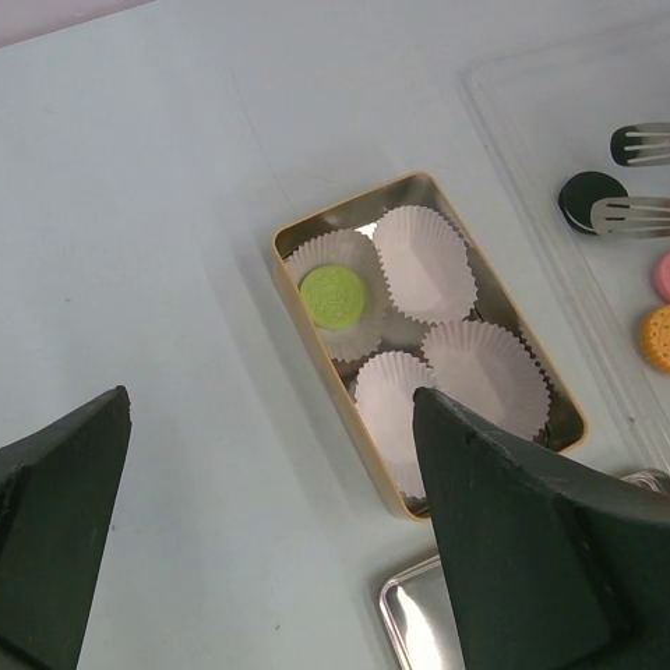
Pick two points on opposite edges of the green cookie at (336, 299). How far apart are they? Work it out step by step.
True size ≈ 4.6 cm
Edge pixels: (322, 265), (348, 327)
Size in pixels = √((348 - 322)² + (327 - 265)²) = 67 px
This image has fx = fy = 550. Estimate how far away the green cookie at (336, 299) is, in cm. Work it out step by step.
Depth = focal length × true size / size in pixels = 550 × 4.6 / 67 = 37.8 cm
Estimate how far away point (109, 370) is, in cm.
36.4
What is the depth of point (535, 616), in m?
0.080
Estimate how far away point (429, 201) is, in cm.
35.8
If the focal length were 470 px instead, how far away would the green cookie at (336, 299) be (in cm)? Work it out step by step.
Depth = focal length × true size / size in pixels = 470 × 4.6 / 67 = 32.3 cm
